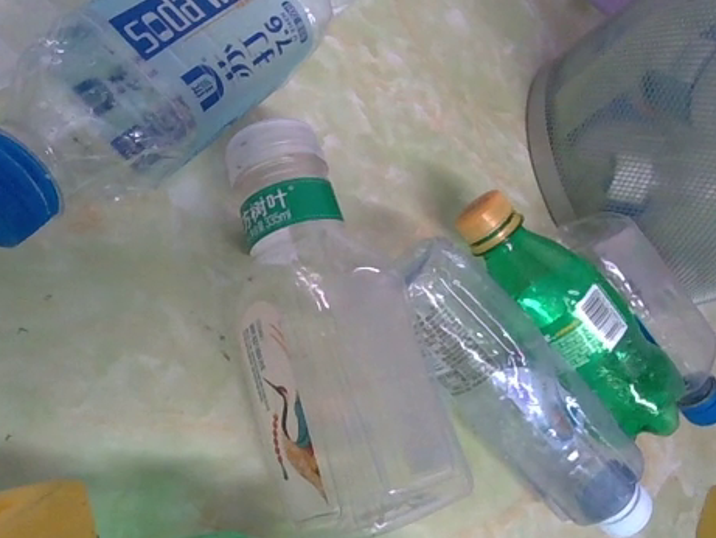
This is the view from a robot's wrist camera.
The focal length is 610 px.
point (705, 67) distance from viewpoint ... 31.4 cm
lens-to-point (527, 109) distance ... 42.7 cm
sensor-to-point (142, 490) distance ... 21.1 cm
front-most of point (221, 103), point (505, 291) ... Point (221, 103)
point (556, 38) z distance from camera ... 48.7 cm
3D dist point (556, 38) to point (142, 490) ... 44.7 cm
point (303, 453) z-depth ... 20.6 cm
